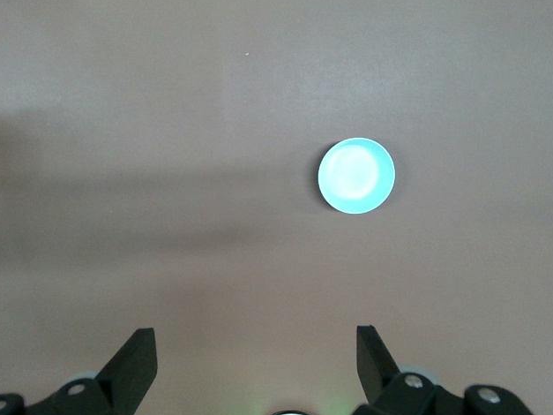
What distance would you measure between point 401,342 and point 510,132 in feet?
1.38

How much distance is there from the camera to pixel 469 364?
65.7 centimetres

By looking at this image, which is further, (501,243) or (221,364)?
(221,364)

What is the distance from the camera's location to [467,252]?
60.2cm

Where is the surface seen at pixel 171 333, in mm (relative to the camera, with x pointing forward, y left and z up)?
(660, 204, -244)

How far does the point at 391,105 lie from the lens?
0.55 metres

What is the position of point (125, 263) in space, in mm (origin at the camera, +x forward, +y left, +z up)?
(628, 278, -103)

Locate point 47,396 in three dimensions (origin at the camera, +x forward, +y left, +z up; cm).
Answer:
(70.5, 47.6, -39.3)

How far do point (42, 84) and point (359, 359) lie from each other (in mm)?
641

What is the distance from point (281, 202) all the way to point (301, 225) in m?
0.05

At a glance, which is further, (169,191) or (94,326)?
(94,326)

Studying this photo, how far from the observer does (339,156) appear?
0.57 meters

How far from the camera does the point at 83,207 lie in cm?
60.3

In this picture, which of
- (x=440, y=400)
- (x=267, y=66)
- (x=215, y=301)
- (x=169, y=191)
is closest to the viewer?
(x=440, y=400)

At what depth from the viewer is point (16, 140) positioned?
57.5 cm

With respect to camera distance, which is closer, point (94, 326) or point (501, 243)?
point (501, 243)

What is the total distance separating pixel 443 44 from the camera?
52.2 centimetres

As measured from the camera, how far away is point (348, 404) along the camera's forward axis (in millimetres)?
688

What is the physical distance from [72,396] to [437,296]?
0.64 m

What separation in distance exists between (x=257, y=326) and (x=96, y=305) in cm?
31.0

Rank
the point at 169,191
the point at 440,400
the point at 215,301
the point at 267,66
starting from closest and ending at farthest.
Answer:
the point at 440,400, the point at 267,66, the point at 169,191, the point at 215,301

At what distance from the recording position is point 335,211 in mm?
592

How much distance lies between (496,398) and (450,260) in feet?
1.89
